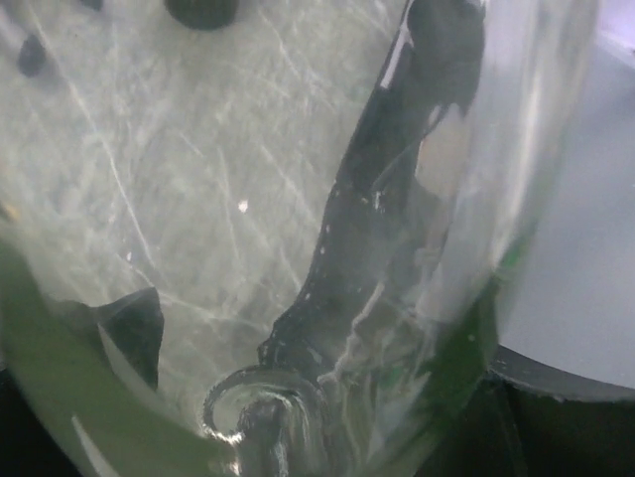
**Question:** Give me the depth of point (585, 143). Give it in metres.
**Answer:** About 0.484 m

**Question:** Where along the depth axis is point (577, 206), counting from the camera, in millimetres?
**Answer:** About 445 mm

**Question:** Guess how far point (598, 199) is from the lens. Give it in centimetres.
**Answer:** About 45.8 cm

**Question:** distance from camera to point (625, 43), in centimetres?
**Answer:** About 58.1 cm

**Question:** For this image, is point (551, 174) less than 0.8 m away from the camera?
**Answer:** Yes

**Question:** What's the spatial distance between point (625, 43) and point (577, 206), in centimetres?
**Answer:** About 29.1 cm

